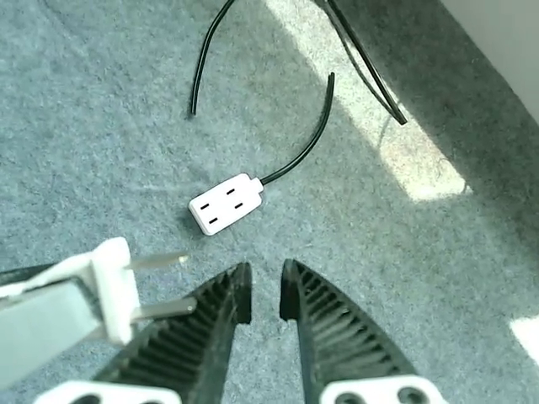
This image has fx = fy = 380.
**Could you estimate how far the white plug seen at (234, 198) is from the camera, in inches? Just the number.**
11.0

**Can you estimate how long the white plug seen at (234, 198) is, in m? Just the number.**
0.057

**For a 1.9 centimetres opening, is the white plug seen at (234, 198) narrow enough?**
no

